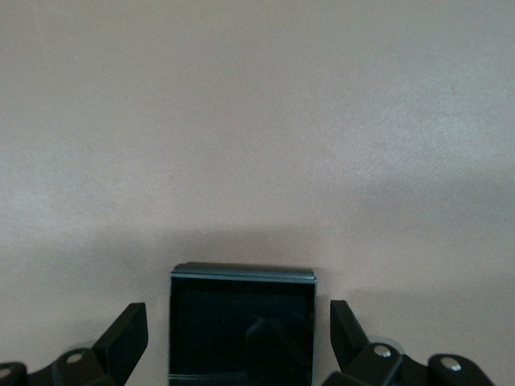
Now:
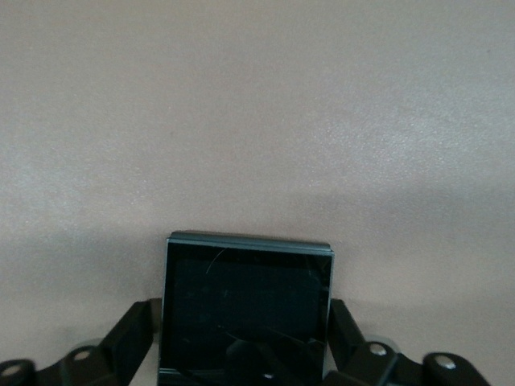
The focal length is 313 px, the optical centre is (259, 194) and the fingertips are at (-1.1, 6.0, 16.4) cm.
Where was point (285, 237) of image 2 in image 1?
[274, 266]
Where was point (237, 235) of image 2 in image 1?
[232, 265]
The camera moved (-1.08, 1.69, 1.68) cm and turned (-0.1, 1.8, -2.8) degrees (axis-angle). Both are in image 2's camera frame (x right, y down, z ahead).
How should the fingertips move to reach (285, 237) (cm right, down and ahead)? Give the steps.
In image 1: (274, 266)
Lens distortion: small
With the camera's turn undone = (274, 266) rotated by (0.1, -1.8, 2.8) degrees = (261, 266)
Parallax in y = 266 - 237 = 29 px
Pixels from centre = 266 - 194 = 72 px
Depth = (focal length × move down - pixels from centre × move ahead) / parallax = (313 × 1.69 - 72 × 1.68) / 29 = (528.97 - 120.96) / 29 = 408.01 / 29 = 14.1 cm
Right of the camera = (x - centre x) × depth / focal length = (285 - 259) × 14.1 / 313 = 1.2 cm
Down from the camera = (y - centre y) × depth / focal length = (237 - 194) × 14.1 / 313 = 1.9 cm
Offset = (right, down, depth) - fingertips = (1.2, 1.9, 14.1) - (-1.1, 6.0, 16.4) = (2.3, -4.1, -2.3) cm
Would the fingertips close on that exact spot? no
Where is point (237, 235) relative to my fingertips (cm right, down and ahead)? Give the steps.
In image 1: (232, 265)
Lens distortion: small
With the camera's turn undone = (232, 265) rotated by (0.1, -1.8, 2.8) degrees = (219, 263)
Parallax in y = 263 - 235 = 28 px
Pixels from centre = 263 - 194 = 69 px
Depth = (focal length × move down - pixels from centre × move ahead) / parallax = (313 × 1.69 - 69 × 1.68) / 28 = (528.97 - 115.92) / 28 = 413.05 / 28 = 14.8 cm
Right of the camera = (x - centre x) × depth / focal length = (237 - 259) × 14.8 / 313 = -1.0 cm
Down from the camera = (y - centre y) × depth / focal length = (235 - 194) × 14.8 / 313 = 1.9 cm
Offset = (right, down, depth) - fingertips = (-1.0, 1.9, 14.8) - (-1.1, 6.0, 16.4) = (0.1, -4.1, -1.6) cm
Would the fingertips close on that exact spot? no
